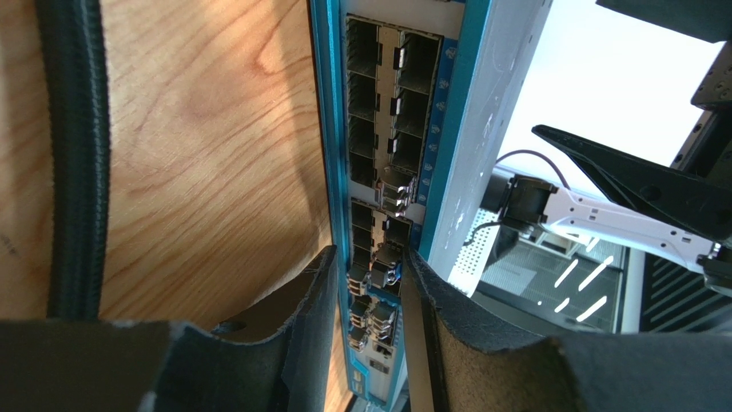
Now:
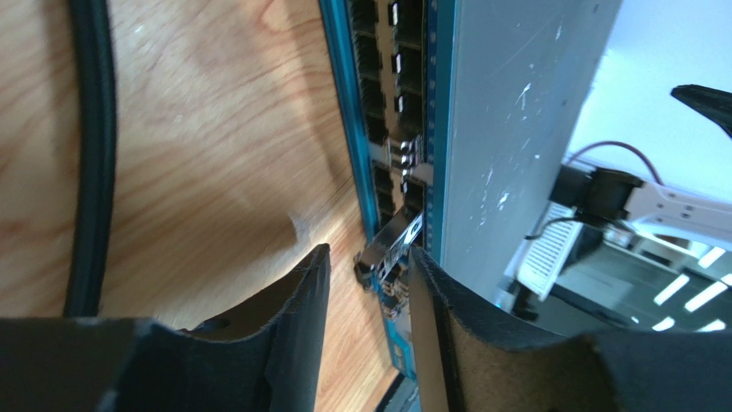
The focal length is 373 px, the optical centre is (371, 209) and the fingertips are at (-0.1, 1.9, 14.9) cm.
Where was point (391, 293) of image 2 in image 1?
[360, 326]
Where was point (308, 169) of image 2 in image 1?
[290, 214]
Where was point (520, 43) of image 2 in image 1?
[495, 81]
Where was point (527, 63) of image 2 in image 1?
[494, 96]
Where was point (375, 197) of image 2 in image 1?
[350, 233]
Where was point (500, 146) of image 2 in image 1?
[468, 174]
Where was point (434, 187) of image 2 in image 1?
[424, 226]
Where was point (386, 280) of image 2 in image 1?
[354, 312]
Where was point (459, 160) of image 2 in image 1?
[448, 198]
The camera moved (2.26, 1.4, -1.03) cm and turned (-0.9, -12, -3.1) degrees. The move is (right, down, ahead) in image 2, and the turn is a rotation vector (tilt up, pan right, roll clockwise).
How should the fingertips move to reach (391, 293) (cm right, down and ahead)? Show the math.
Match in image 1: (360, 326)
Lens distortion: small
With the camera's turn undone = (360, 326) rotated by (0.9, 12, 3.1) degrees = (432, 323)
Parallax in x = 432 − 391 = 41 px
Pixels from centre = 432 − 371 = 61 px
Depth = (focal length × move right − pixels from centre × move ahead) / parallax = (373 × 2.26 − 61 × (-1.03)) / 41 = (842.98 − (-62.83)) / 41 = 905.81 / 41 = 22.1 cm
Right of the camera = (x − centre x) × depth / focal length = (391 − 371) × 22.1 / 373 = 1.2 cm
Down from the camera = (y − centre y) × depth / focal length = (293 − 209) × 22.1 / 373 = 5.0 cm
Offset = (right, down, depth) − fingertips = (1.2, 5.0, 22.1) − (-0.1, 1.9, 14.9) = (1.3, 3.1, 7.2) cm
Between the fingers? no
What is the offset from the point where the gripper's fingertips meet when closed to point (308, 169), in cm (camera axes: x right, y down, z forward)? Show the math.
Match in image 1: (290, 214)
Lens distortion: small
With the camera's turn undone = (290, 214) rotated by (0.9, 12, 3.1) degrees = (369, 206)
Parallax in x = 369 − 308 = 61 px
Pixels from centre = 369 − 371 = -2 px
Depth = (focal length × move right − pixels from centre × move ahead) / parallax = (373 × 2.26 − (-2) × (-1.03)) / 61 = (842.98 − 2.06) / 61 = 840.92 / 61 = 13.8 cm
Right of the camera = (x − centre x) × depth / focal length = (308 − 371) × 13.8 / 373 = -2.3 cm
Down from the camera = (y − centre y) × depth / focal length = (169 − 209) × 13.8 / 373 = -1.5 cm
Offset = (right, down, depth) − fingertips = (-2.3, -1.5, 13.8) − (-0.1, 1.9, 14.9) = (-2.2, -3.4, -1.1) cm
Between the fingers? no
